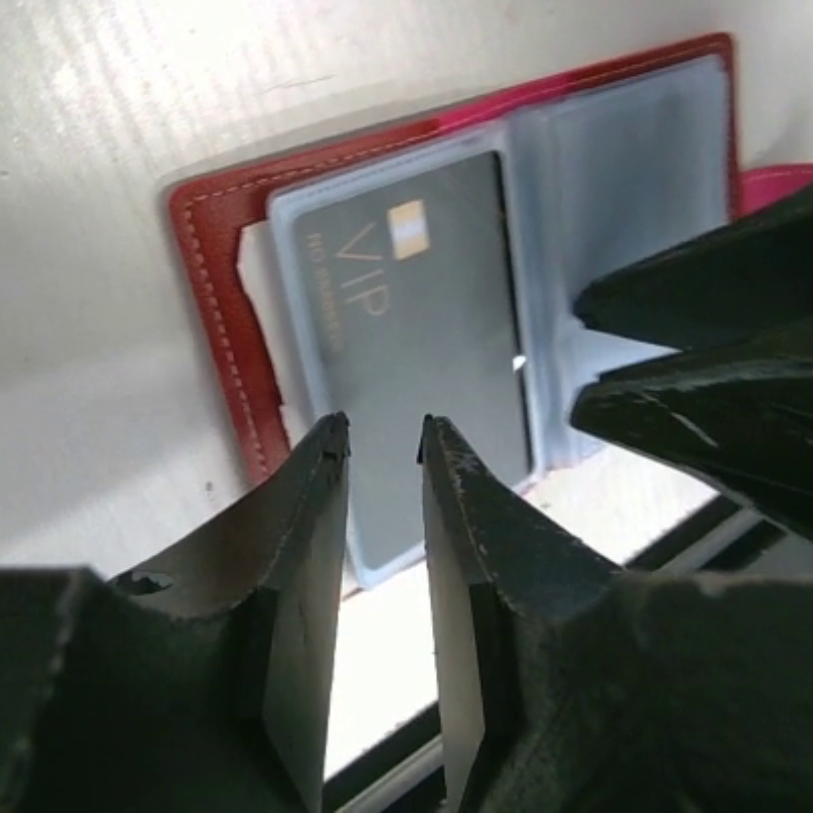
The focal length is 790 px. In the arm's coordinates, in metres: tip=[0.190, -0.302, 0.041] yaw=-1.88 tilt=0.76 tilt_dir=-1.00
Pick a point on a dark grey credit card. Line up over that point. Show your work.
Dark grey credit card: pixel (407, 294)
Going straight down, the gripper lands at: (321, 390)
Error right in the image ≈ 0.021 m
Error up in the image ≈ 0.019 m
Image right, in the arm's axes = (cos(yaw), sin(yaw)) = (cos(-1.88), sin(-1.88)) = (-0.304, -0.953)
Image up, in the arm's axes = (-sin(yaw), cos(yaw)) = (0.953, -0.304)
Move = error right × image right + error up × image up = 0.021 × (-0.304, -0.953) + 0.019 × (0.953, -0.304) = (0.012, -0.026) m
Target = tip + move = (0.190, -0.302) + (0.012, -0.026) = (0.202, -0.328) m
Distance to move = √(0.012² + (-0.026)²) = 0.029 m
Lined up to begin with (within 0.02 m)? 0.029 ≥ 0.02, so no
